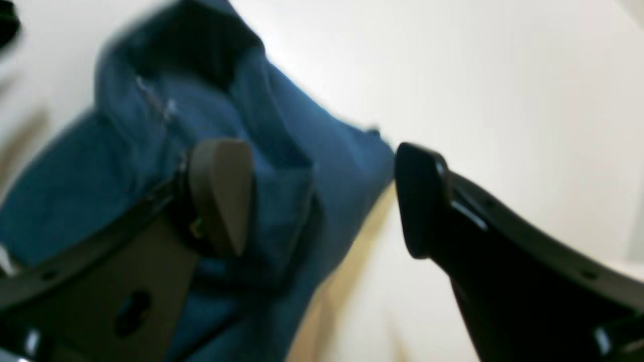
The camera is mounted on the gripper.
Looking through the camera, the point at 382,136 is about 8.9 inches away.
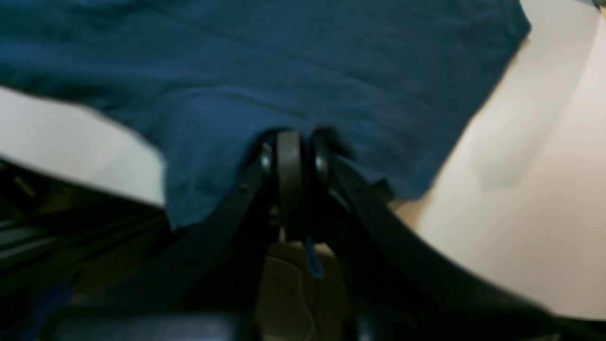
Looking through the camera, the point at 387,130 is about 7.5 inches away.
